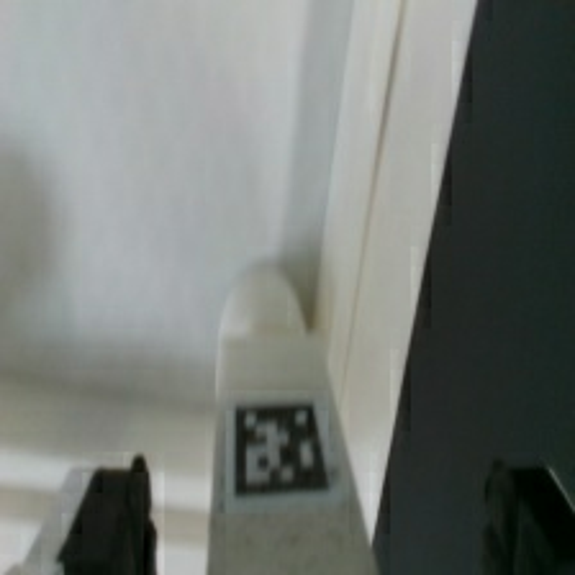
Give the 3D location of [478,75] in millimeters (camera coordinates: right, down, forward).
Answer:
(66, -41, 144)

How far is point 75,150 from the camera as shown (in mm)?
129

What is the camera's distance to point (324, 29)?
5.22 inches

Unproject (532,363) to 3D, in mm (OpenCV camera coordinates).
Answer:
(102, 19, 173)

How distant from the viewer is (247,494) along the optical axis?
0.081m

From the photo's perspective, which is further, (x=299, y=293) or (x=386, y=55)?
(x=299, y=293)

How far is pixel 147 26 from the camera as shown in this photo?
0.409ft

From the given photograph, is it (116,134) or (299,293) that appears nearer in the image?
(116,134)

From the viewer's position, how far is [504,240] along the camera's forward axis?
159mm

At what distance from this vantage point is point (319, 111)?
13.8 centimetres

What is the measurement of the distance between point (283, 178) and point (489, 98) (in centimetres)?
7.6

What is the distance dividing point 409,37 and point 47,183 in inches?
4.47

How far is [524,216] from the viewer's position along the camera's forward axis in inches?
6.24

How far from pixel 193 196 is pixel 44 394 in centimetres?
6.2

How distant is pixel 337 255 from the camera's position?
0.130 m

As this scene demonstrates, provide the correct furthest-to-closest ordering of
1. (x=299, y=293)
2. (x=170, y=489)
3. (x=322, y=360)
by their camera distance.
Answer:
(x=299, y=293) > (x=170, y=489) > (x=322, y=360)

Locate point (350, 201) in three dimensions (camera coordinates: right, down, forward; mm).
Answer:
(18, -14, 123)

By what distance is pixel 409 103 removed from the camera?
117 millimetres

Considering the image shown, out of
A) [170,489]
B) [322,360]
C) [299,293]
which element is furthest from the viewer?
[299,293]

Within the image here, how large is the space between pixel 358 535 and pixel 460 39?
0.276ft

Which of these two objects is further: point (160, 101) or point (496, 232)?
point (496, 232)

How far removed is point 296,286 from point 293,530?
0.078 meters
